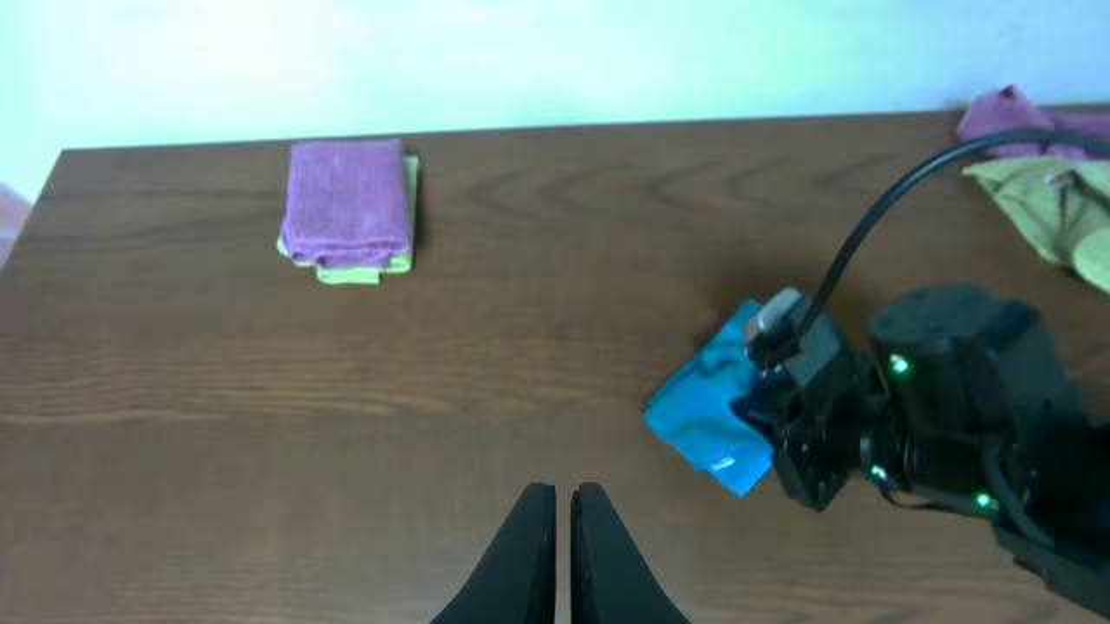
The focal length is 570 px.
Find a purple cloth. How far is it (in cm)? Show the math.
Pixel: (344, 226)
Endpoints: (286, 206), (406, 203)
Apparent size = √((406 - 286)² + (206 - 203)²) = 120 px
Actual size ≈ 11.3 cm
Distance from the camera = focal length · actual size / apparent size = 570 · 11.3 / 120 = 53.7 cm
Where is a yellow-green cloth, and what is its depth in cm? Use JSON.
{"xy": [1050, 191], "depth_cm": 56.4}
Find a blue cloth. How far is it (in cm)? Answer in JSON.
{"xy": [691, 418], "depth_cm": 46.8}
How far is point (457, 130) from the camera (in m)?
0.687
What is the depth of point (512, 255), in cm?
60.1
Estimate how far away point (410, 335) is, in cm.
56.1
